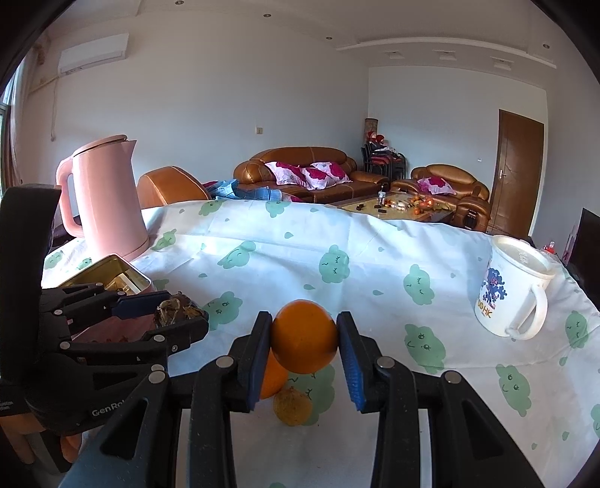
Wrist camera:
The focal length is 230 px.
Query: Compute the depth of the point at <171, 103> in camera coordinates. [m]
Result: 1.730
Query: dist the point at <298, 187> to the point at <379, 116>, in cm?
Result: 294.0
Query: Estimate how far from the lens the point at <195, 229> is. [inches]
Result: 15.2
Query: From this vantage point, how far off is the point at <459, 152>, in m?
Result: 2.915
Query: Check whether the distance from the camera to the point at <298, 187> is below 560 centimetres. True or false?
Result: True
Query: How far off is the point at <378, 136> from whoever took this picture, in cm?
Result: 366.4
